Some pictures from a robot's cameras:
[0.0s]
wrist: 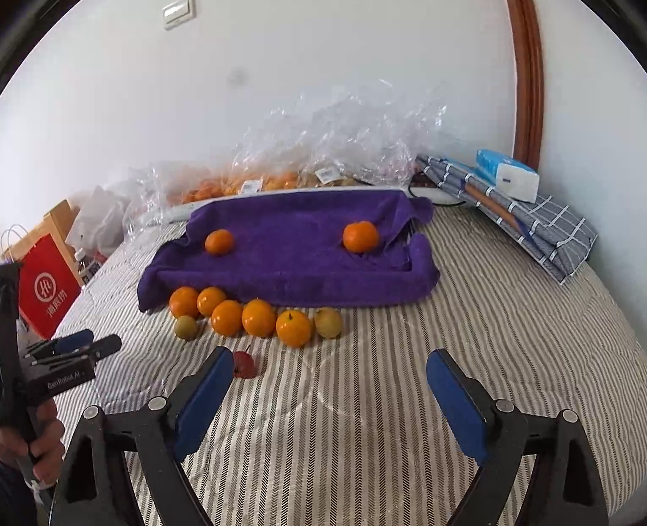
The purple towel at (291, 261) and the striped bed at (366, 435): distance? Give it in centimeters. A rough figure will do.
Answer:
22 cm
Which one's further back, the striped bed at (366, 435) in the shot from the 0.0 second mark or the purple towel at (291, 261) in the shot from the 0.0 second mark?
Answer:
Farther: the purple towel
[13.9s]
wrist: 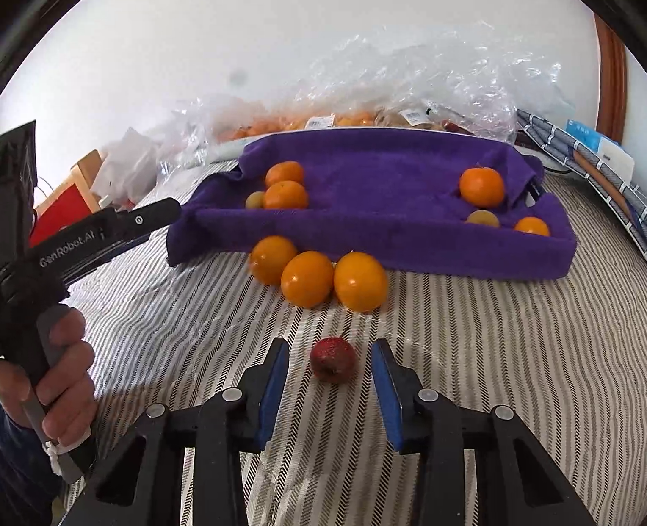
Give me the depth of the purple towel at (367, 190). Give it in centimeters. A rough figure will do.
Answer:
Somewhere near 25 cm.
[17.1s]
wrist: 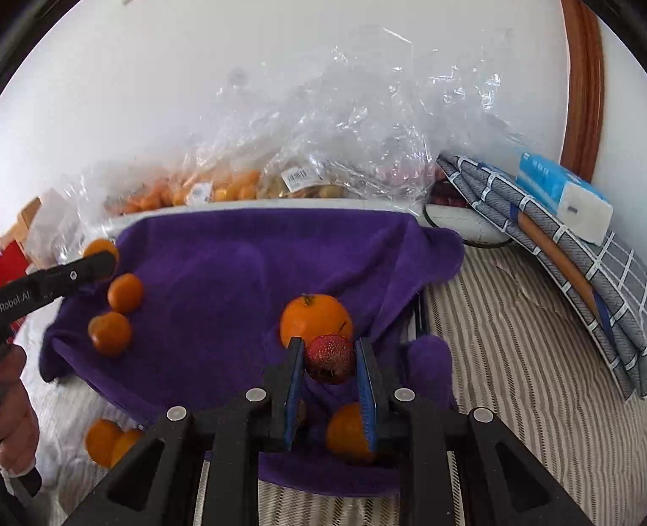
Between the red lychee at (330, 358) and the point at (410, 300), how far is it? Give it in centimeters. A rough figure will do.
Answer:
The distance is about 8 cm.
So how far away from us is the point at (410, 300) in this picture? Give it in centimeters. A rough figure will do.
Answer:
Looks like 16 cm.
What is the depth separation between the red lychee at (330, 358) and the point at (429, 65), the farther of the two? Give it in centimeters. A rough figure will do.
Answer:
It's 6 cm deeper.
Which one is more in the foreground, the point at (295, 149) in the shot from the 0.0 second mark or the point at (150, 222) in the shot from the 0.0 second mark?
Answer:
Should be the point at (150, 222) in the shot from the 0.0 second mark.
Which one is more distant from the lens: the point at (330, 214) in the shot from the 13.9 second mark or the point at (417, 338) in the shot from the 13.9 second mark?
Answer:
Looks like the point at (330, 214) in the shot from the 13.9 second mark.
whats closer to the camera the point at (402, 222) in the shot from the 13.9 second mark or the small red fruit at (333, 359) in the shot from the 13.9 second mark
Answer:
Looks like the small red fruit at (333, 359) in the shot from the 13.9 second mark.
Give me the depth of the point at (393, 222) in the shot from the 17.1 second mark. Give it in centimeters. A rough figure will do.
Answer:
22 cm from the camera.
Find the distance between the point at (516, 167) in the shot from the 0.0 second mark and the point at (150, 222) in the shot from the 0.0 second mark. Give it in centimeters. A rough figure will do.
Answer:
Estimated: 68 cm.
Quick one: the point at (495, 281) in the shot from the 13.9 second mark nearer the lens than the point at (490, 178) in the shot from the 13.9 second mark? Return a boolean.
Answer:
true
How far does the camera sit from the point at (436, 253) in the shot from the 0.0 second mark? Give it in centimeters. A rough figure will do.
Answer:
The depth is 31 cm.
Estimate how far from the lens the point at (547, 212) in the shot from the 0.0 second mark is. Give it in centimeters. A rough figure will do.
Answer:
I'd say 33 cm.
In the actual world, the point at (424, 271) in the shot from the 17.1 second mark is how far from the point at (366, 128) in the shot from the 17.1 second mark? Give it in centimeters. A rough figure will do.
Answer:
Close to 20 cm.
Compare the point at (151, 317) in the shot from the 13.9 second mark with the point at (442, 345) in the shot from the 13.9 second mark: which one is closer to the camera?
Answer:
The point at (442, 345) in the shot from the 13.9 second mark is closer to the camera.
